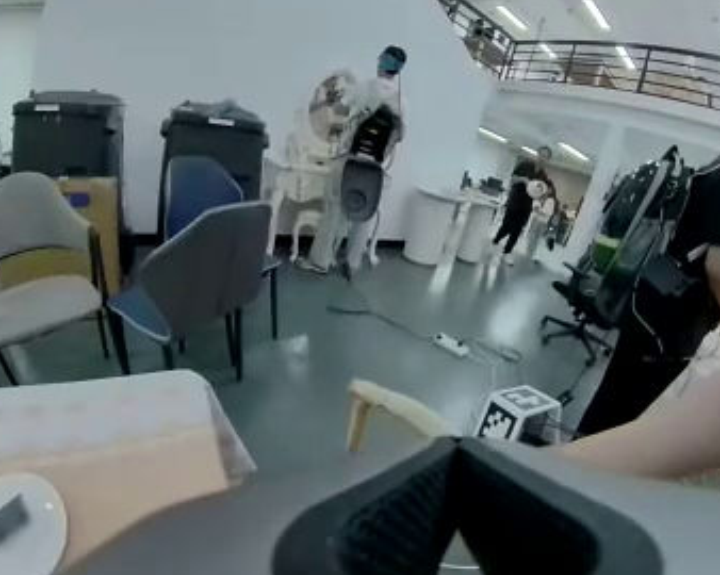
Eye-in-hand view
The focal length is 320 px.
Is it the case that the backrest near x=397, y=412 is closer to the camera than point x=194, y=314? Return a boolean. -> true
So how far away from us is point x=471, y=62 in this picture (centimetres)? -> 290.5 centimetres
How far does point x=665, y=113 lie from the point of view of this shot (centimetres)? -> 237.6 centimetres
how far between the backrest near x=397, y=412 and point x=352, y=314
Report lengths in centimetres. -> 161.2 centimetres
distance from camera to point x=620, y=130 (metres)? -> 2.974 metres
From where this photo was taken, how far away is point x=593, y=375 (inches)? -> 70.7 inches
